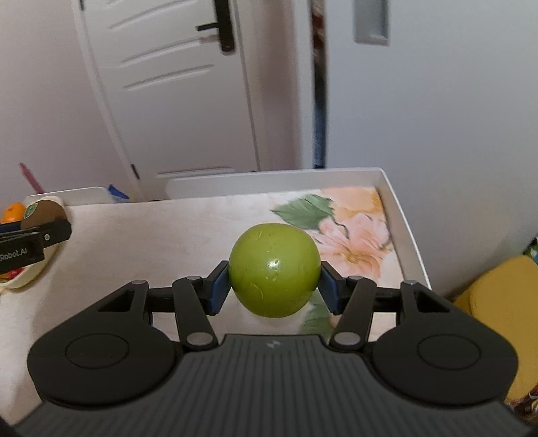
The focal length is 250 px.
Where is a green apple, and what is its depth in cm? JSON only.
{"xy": [275, 263], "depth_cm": 11.2}
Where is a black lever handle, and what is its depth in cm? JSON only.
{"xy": [223, 23], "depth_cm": 81.5}
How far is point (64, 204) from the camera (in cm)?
33.5
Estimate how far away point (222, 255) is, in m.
0.257
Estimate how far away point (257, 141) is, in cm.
123.4
